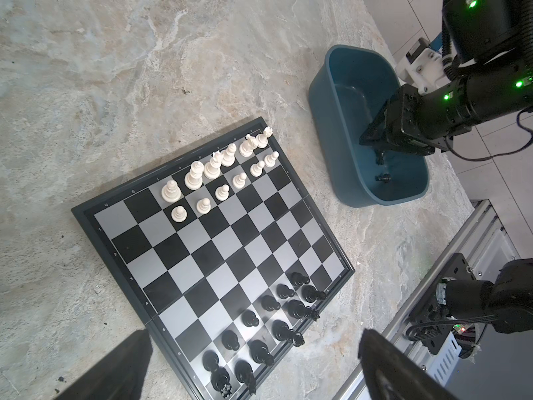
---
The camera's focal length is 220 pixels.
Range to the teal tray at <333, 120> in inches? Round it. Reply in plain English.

14 inches from the camera.

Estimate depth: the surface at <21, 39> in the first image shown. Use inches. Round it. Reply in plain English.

About 10 inches.

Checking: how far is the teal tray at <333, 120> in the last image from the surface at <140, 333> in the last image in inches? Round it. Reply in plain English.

They're about 13 inches apart.

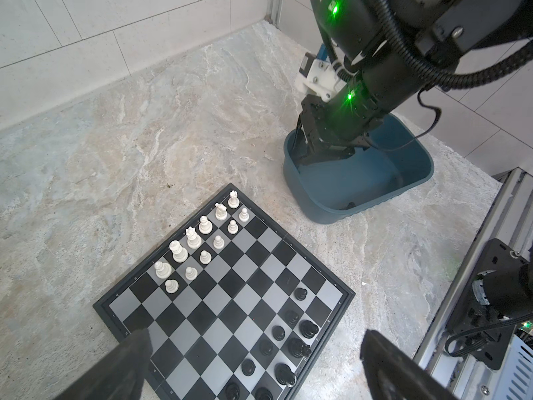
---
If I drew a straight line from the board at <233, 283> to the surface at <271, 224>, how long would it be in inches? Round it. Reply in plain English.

Estimated: 4 inches.

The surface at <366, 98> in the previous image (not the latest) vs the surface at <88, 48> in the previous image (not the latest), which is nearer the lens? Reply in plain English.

It looks like the surface at <88, 48> in the previous image (not the latest) is nearer.

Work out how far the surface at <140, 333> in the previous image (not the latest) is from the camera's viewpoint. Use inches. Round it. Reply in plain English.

It's about 3 inches away.

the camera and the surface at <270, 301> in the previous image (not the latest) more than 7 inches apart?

yes

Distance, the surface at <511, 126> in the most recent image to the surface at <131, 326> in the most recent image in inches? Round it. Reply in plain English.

Close to 31 inches.

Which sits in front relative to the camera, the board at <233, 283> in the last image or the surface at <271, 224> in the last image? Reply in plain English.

The board at <233, 283> in the last image is closest.

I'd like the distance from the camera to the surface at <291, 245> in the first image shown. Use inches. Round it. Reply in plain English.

Estimated at 12 inches.

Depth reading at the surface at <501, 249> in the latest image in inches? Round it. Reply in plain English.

Depth: 16 inches.

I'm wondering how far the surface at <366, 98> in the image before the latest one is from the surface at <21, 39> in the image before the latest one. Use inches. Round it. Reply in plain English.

It comes to 20 inches.

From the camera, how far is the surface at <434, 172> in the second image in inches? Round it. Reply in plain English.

19 inches from the camera.

